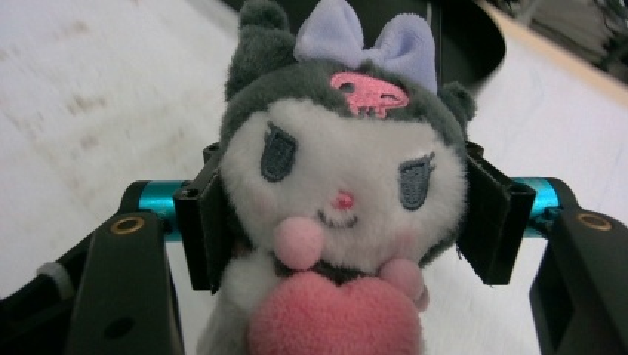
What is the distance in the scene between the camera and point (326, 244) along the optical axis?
0.073m

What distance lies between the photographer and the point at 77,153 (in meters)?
0.181

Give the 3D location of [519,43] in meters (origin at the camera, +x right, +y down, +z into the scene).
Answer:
(0.201, -0.131, 0.312)

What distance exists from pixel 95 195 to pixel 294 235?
15.1cm

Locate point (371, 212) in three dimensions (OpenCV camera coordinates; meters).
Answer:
(0.013, 0.008, 0.074)

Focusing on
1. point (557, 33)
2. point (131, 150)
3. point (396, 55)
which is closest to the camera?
point (396, 55)

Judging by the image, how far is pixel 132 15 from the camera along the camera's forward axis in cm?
24.4

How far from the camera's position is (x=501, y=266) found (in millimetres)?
84

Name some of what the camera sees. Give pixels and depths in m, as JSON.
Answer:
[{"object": "plush toy", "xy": [344, 200], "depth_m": 0.073}]

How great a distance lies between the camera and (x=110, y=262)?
0.059 m

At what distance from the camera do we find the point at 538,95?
27.6 cm

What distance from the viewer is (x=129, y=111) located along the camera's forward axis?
0.200 m

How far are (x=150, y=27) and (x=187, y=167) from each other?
130 millimetres

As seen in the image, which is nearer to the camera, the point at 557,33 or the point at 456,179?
the point at 456,179

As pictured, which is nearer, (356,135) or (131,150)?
(356,135)

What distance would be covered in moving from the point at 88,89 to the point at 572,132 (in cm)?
35.8

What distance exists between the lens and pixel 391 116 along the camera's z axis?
8.1 centimetres

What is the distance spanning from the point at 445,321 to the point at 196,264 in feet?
0.463
